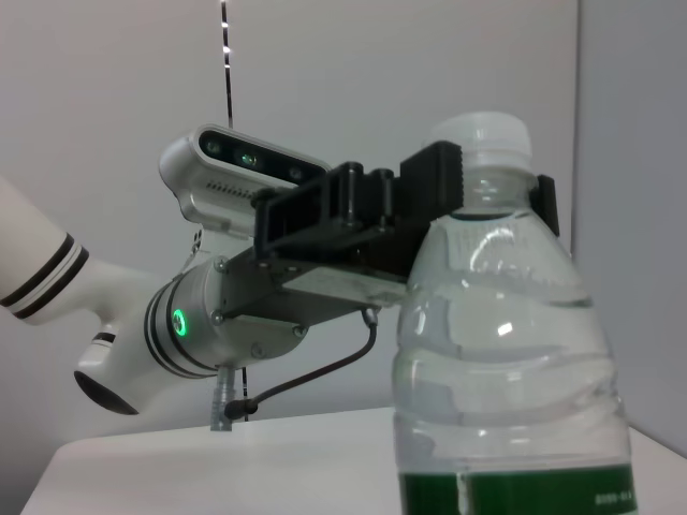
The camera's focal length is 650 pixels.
I'd like to know which is nearer the camera: point x=284, y=370 or point x=656, y=185. -> point x=656, y=185
When you look at this photo, can you tell me which of the two, point x=336, y=416 or point x=663, y=279, is positioned farther away from the camera that took it? -> point x=336, y=416
What's the depth of point x=612, y=20 in this frame? -> 709 millimetres
